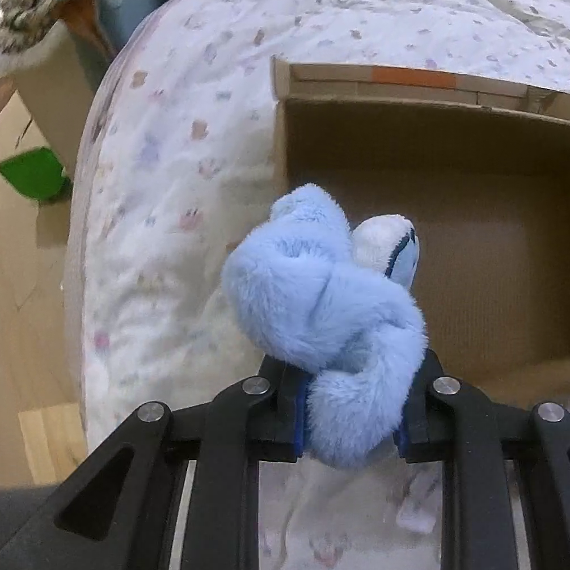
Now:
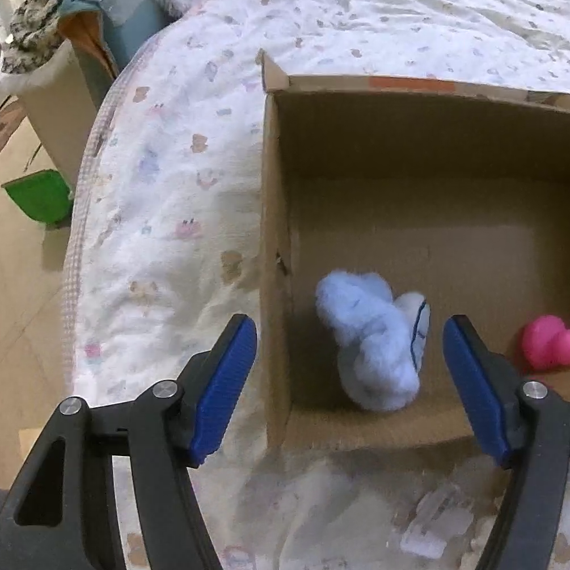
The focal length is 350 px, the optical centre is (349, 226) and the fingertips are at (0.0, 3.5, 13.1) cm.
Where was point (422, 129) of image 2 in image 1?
[424, 133]
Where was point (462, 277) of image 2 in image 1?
[456, 268]
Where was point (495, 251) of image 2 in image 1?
[489, 245]
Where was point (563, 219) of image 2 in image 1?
[554, 217]
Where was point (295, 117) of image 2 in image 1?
[303, 121]
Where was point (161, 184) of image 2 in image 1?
[163, 173]
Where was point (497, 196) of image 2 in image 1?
[492, 192]
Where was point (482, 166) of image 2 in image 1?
[478, 163]
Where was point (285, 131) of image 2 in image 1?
[292, 134]
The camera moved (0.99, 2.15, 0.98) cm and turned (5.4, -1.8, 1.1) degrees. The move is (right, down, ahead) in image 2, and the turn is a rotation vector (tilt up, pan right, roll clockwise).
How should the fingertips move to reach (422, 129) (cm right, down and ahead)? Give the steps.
Match in image 1: (424, 133)
Lens distortion: small
With the camera's turn undone = (424, 133) rotated by (-5.4, 1.8, -1.1) degrees = (432, 166)
Shift in y = 166 - 129 = 37 px
Pixels from centre = 166 - 226 = -60 px
Depth = (focal length * move down - pixels from centre * move ahead) / shift = (350 * 2.15 - (-60) * 0.98) / 37 = (752.5 - (-58.8)) / 37 = 811.3 / 37 = 21.9 cm
Right of the camera ≈ 4.8 cm
Down from the camera ≈ -6.4 cm
Offset = (right, down, depth) - fingertips = (4.8, -6.4, 21.9) - (0.0, 3.5, 13.1) = (4.8, -9.9, 8.8) cm
Between the fingers? no
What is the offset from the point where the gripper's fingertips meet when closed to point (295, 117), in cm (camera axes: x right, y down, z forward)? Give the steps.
Match in image 1: (303, 121)
Lens distortion: small
With the camera's turn undone = (303, 121) rotated by (-5.4, 1.8, -1.1) degrees = (313, 157)
Shift in y = 157 - 117 = 40 px
Pixels from centre = 157 - 226 = -69 px
Depth = (focal length * move down - pixels from centre * move ahead) / shift = (350 * 2.15 - (-69) * 0.98) / 40 = (752.5 - (-67.62)) / 40 = 820.12 / 40 = 20.5 cm
Right of the camera ≈ -3.3 cm
Down from the camera ≈ -6.7 cm
Offset = (right, down, depth) - fingertips = (-3.3, -6.7, 20.5) - (0.0, 3.5, 13.1) = (-3.3, -10.2, 7.4) cm
Between the fingers? no
